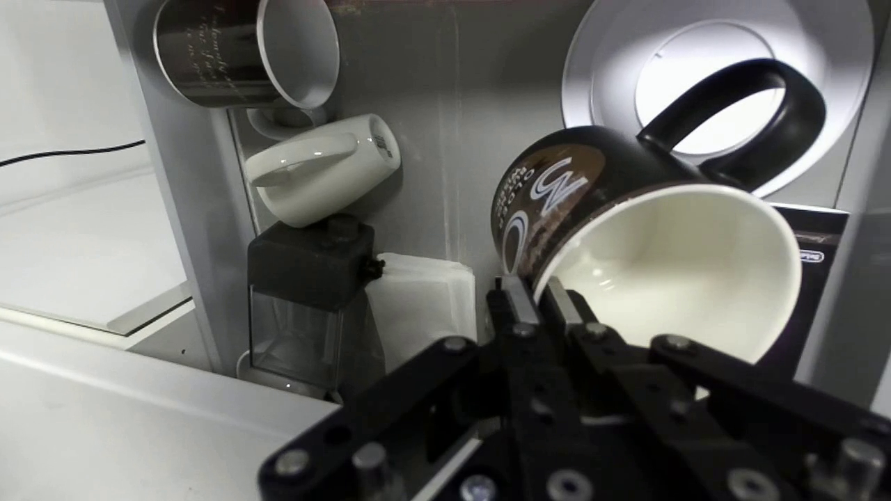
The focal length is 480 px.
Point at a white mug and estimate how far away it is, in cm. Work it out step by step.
Location: (328, 175)
Edges: (261, 199), (395, 138)
Apparent size = sqrt((395 - 261)^2 + (199 - 138)^2) = 147 px
Physical size ≈ 11.6 cm
Depth = focal length * physical size / apparent size = 480 * 11.6 / 147 = 37.9 cm
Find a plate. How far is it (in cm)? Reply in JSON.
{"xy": [591, 76], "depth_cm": 31.4}
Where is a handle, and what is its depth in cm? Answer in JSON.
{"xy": [804, 129], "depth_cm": 14.4}
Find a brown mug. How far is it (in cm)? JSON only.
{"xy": [216, 58], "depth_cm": 32.6}
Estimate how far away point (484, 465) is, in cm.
8.1
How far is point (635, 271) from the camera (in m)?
0.219
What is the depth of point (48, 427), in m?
0.402
